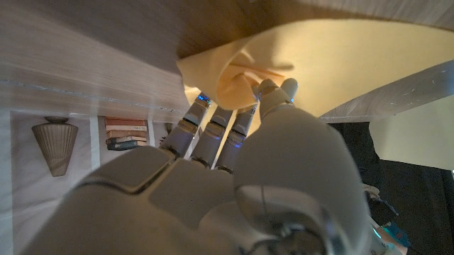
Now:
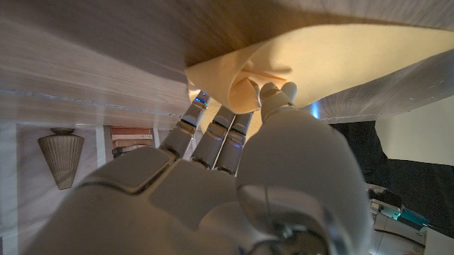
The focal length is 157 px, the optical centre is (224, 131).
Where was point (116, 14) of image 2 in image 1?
out of view
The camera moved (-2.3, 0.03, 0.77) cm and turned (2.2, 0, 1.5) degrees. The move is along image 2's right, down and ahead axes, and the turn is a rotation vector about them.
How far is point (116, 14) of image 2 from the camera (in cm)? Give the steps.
In image 1: out of view, so can't triangulate
Depth ≈ 7.9 cm
